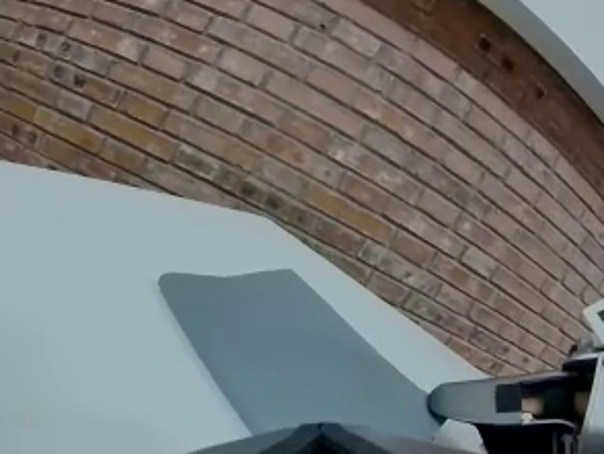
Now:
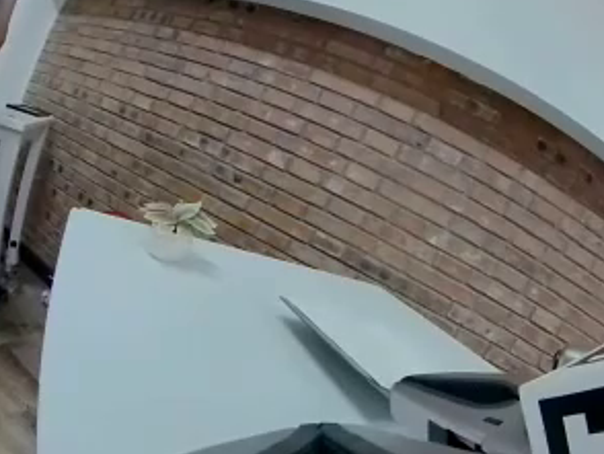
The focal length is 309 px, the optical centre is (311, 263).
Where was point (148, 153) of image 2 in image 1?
out of view
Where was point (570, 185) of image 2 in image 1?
[516, 99]
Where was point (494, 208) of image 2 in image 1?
[420, 116]
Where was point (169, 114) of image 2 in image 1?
[7, 10]
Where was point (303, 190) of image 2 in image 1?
[162, 88]
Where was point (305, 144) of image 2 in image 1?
[166, 27]
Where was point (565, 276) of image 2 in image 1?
[505, 209]
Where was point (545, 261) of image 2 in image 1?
[482, 189]
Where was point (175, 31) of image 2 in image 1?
out of view
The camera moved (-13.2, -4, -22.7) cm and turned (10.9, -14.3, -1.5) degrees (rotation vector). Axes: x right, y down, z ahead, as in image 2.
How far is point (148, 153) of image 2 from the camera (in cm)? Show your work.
Same point in image 1: out of view, so can't triangulate
Estimated depth ≈ 105.6 cm
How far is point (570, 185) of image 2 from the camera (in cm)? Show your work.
Same point in image 1: (516, 99)
Lens distortion: too large to triangulate
Estimated depth ≈ 77.8 cm
